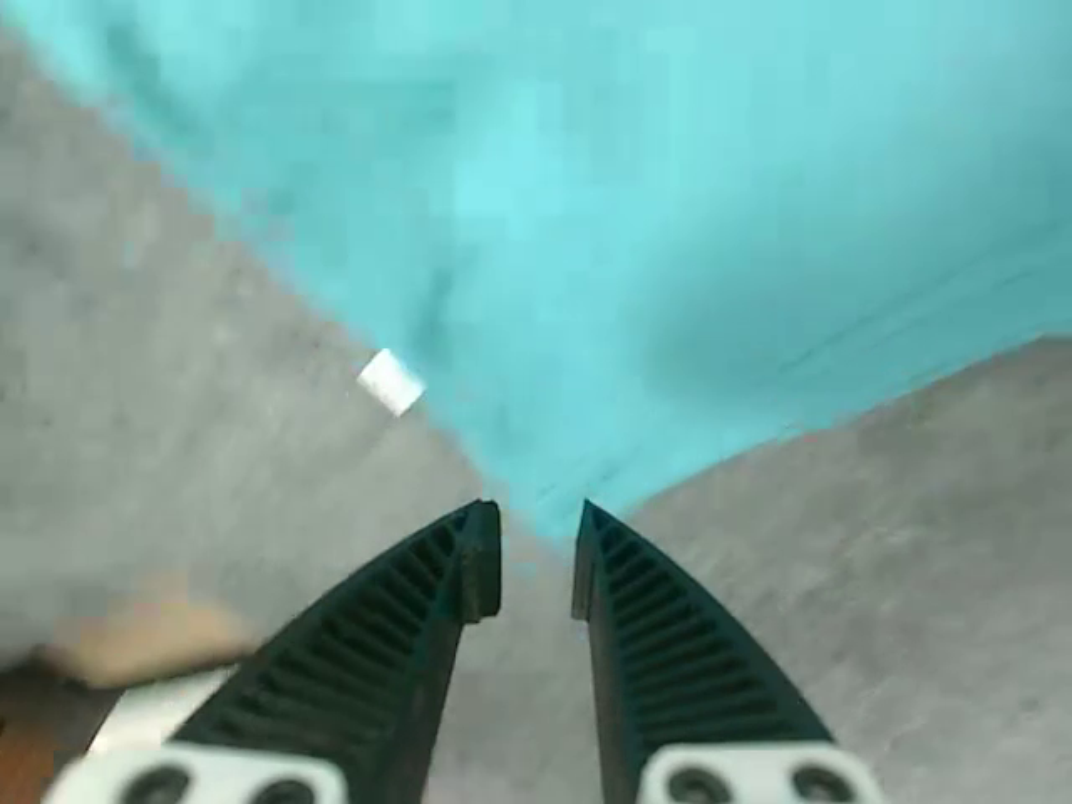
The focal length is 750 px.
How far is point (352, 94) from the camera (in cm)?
15.4
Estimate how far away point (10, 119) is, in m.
0.162
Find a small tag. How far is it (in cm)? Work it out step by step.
Location: (391, 384)
Edges: (368, 361), (415, 403)
Span in pixels = sqrt((415 - 368)**2 + (403 - 361)**2) = 63 px
Physical span ~ 1.5 cm
Depth = focal length * physical span / span in pixels = 750 * 1.5 / 63 = 17.9 cm
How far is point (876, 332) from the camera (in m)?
0.172
